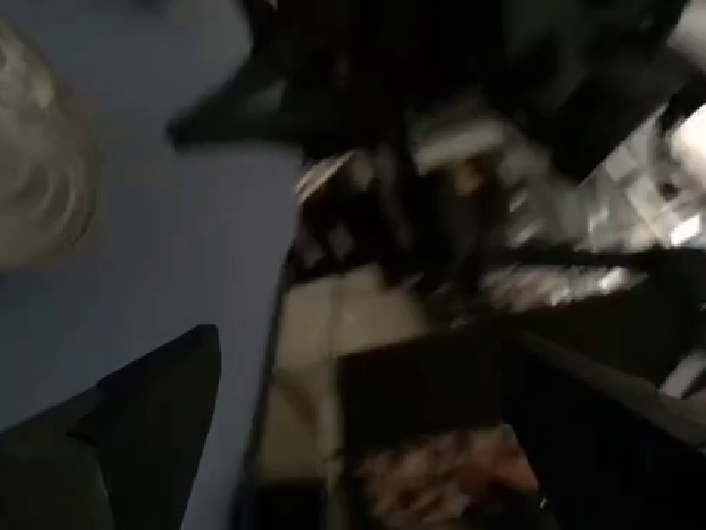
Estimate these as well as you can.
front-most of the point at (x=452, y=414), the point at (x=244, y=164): The point at (x=244, y=164)
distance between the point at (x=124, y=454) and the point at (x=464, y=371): 2.409 metres
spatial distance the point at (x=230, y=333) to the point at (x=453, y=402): 2.189 metres
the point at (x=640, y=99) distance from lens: 0.210 metres
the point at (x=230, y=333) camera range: 0.281 metres
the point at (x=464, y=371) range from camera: 2.353 metres
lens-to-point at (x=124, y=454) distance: 0.063 metres
